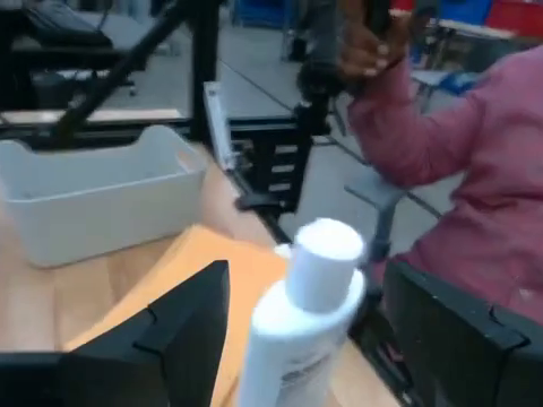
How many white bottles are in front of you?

One bottle.

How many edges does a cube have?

A cube has twelve edges.

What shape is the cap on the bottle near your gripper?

The cap is roughly cylindrical.

what is distance of the red shirt near (x=517, y=193) to the camera
Give it in meters.

0.506

closer one? the point at (x=301, y=104) / the point at (x=379, y=133)

point at (x=379, y=133)

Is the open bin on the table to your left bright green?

No, the bin is a pale white or light grey, not bright green.

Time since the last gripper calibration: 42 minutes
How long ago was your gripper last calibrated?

42 minutes ago.

